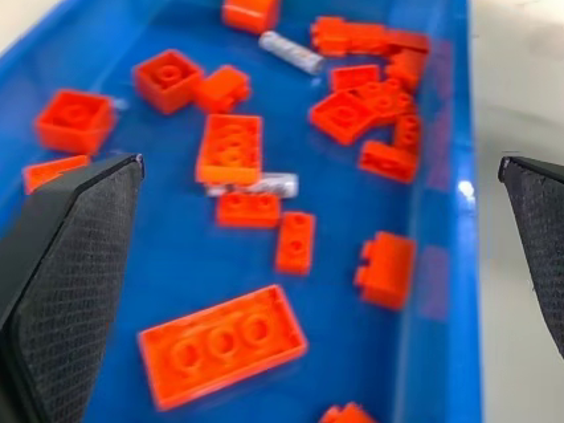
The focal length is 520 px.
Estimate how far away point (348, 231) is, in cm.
26.3
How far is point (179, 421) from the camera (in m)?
0.20
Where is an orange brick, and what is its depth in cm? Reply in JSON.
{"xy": [383, 280], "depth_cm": 22.9}
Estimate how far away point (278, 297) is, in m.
0.22
